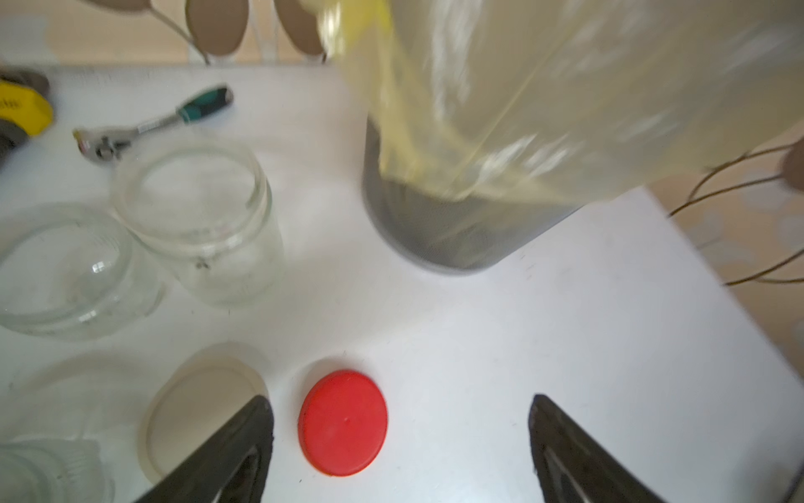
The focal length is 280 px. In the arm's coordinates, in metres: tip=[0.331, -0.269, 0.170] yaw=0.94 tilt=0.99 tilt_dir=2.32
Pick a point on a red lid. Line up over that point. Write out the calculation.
Red lid: at (342, 421)
Where the gripper would land: (351, 412)
Error right in the picture: about -0.005 m
Error up in the picture: about -0.006 m
Picture right, in the arm's axes = (cos(yaw), sin(yaw)) = (cos(0.94), sin(0.94)) = (0.590, 0.808)
Picture up, in the arm's axes = (-sin(yaw), cos(yaw)) = (-0.808, 0.590)
Move = error right * picture right + error up * picture up = -0.005 * (0.590, 0.808) + (-0.006) * (-0.808, 0.590) = (0.002, -0.008) m
Goal = tip + move = (0.331, -0.269) + (0.002, -0.008) = (0.333, -0.277) m
Distance to move = sqrt(0.002^2 + (-0.008)^2) = 0.008 m
Already lined up (within 0.02 m)? 0.008 < 0.02, so yes
